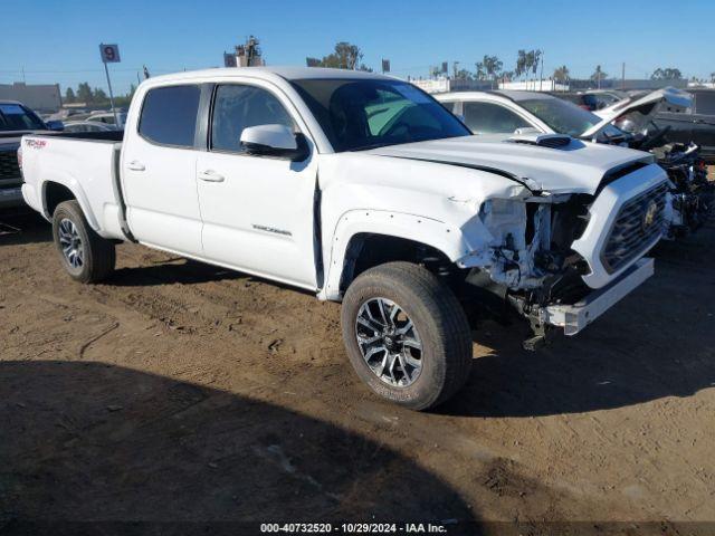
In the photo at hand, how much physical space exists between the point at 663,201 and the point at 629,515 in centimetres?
231

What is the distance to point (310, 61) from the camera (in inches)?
440

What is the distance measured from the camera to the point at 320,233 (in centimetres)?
401

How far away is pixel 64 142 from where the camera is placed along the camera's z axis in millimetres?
5992

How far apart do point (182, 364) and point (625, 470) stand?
296 cm

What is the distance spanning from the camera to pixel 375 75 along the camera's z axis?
507 centimetres

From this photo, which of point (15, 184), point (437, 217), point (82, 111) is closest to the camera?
point (437, 217)

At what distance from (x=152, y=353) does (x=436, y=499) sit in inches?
103

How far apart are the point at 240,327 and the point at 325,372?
45.5 inches

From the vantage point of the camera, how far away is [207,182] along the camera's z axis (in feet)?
15.2

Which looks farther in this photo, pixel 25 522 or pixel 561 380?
pixel 561 380

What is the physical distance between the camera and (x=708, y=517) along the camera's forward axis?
2.72 m

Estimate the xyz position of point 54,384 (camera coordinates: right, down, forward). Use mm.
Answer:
(-2071, 797, 4129)

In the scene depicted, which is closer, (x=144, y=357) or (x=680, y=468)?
(x=680, y=468)

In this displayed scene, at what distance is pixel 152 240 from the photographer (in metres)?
5.36

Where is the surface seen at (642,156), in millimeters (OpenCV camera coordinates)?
(1895, -738, 4016)

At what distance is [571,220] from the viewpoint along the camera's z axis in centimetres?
356

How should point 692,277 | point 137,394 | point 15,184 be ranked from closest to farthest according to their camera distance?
1. point 137,394
2. point 692,277
3. point 15,184

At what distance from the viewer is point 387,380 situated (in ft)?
12.3

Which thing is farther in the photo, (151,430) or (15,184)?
(15,184)

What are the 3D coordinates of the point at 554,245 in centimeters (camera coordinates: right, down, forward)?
(116, -14, 357)

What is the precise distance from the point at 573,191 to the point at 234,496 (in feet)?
7.82

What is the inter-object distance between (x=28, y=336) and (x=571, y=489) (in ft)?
14.2
